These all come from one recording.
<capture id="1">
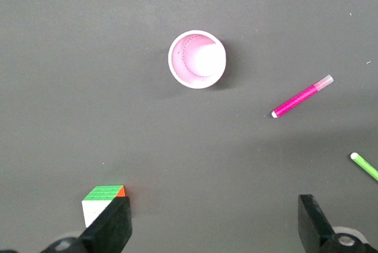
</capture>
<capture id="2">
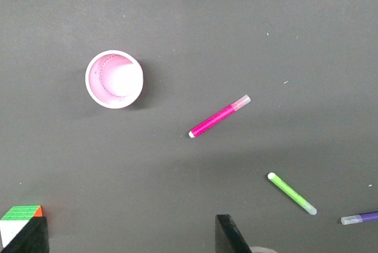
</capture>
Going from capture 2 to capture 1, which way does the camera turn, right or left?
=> Left.
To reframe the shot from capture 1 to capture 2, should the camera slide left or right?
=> Right.
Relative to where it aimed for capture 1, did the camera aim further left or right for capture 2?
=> Right.
